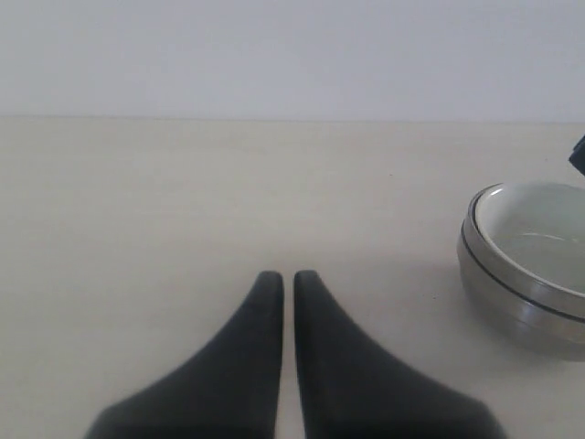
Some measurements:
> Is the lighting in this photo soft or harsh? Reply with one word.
Soft
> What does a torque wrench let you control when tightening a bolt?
How tightly it's turned
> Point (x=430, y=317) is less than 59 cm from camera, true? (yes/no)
yes
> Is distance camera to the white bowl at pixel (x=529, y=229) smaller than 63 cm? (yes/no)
yes
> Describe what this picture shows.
A mostly bare, pale tabletop with a round silvery bowl-like container at the right edge and the dark fingers of a gripper at the bottom.
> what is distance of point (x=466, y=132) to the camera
66 cm
